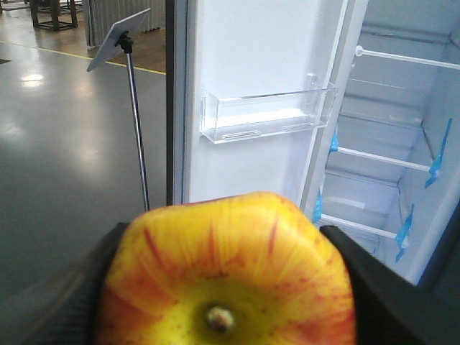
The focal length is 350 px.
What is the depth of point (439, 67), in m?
1.194
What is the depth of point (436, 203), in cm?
96.6
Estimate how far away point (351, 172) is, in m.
1.456
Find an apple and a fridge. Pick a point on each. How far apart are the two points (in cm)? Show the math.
Apple: at (237, 269), depth ≈ 8.3 cm
Fridge: at (321, 103), depth ≈ 75.4 cm
Gap in the image plane ≈ 24.5 cm
Depth gap = 75.4 − 8.3 = 67.1 cm
Total distance = √(gap in the image plane² + depth gap²) = √(24.5² + 67.1²) = 71.4 cm
